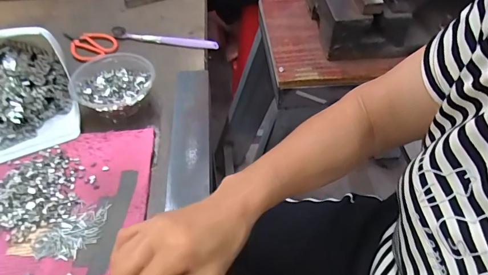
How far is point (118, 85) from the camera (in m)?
0.47
